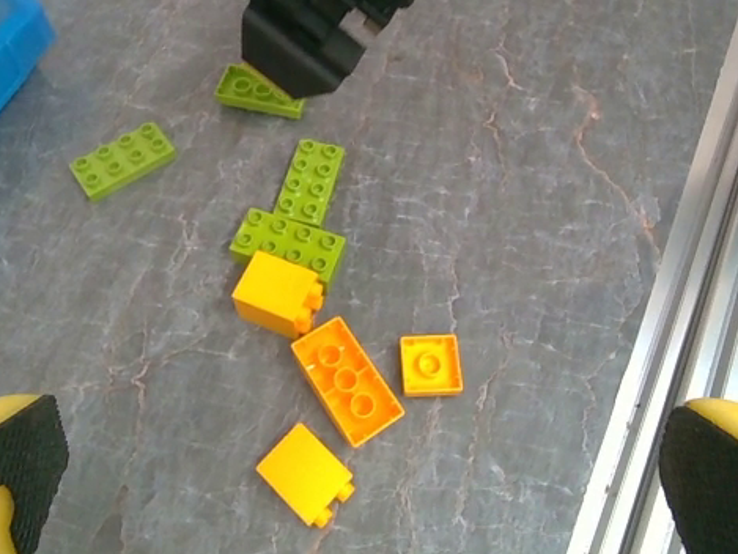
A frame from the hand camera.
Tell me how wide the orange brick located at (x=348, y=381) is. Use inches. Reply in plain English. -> Side to side, the width of the orange brick located at (x=348, y=381) is about 1.3 inches.
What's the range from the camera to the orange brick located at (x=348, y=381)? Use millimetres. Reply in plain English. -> The orange brick located at (x=348, y=381) sits 332 millimetres from the camera.
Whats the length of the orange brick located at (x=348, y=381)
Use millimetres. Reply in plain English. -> The longest side of the orange brick located at (x=348, y=381) is approximately 64 millimetres.
